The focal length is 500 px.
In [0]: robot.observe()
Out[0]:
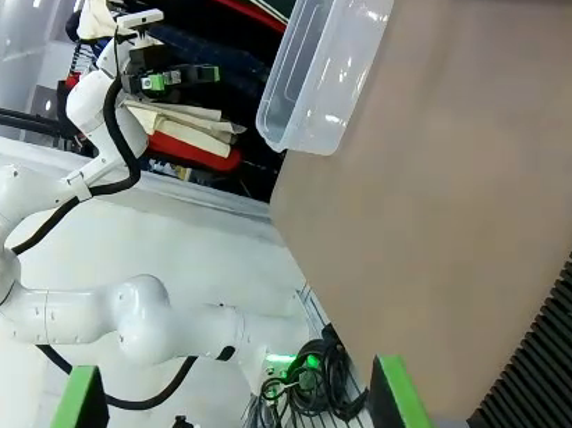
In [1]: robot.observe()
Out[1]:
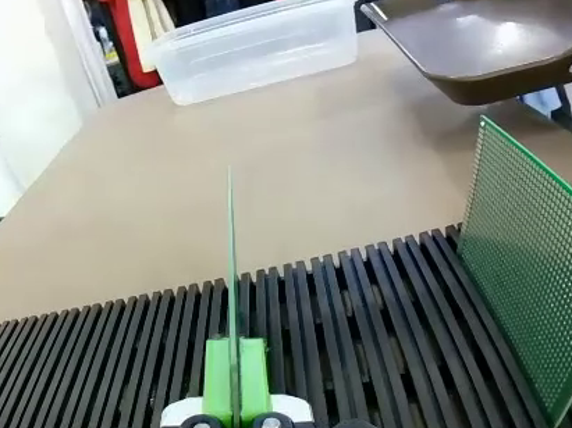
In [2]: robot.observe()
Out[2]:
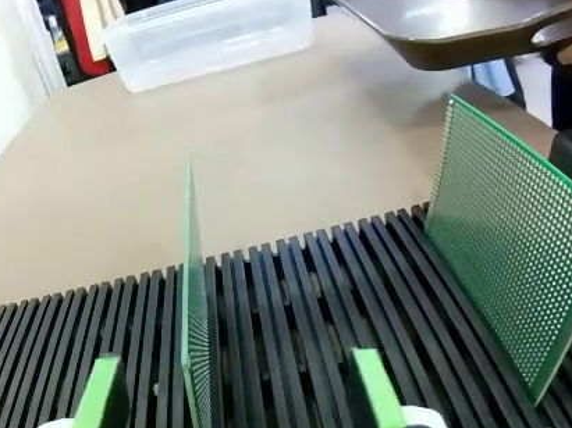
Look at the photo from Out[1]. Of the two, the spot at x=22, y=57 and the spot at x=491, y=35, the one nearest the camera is the spot at x=491, y=35.
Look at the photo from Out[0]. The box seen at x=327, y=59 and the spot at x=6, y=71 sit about four hundred fifty-two centimetres from each other.
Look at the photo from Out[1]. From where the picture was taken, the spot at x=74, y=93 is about one hundred eighty-five centimetres away.
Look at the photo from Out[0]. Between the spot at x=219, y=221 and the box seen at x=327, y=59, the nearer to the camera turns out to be the box seen at x=327, y=59.
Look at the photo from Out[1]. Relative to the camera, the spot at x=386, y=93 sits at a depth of fifty-eight centimetres.
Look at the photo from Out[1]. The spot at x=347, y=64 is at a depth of seventy-four centimetres.
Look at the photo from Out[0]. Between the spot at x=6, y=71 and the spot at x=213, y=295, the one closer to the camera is the spot at x=213, y=295.
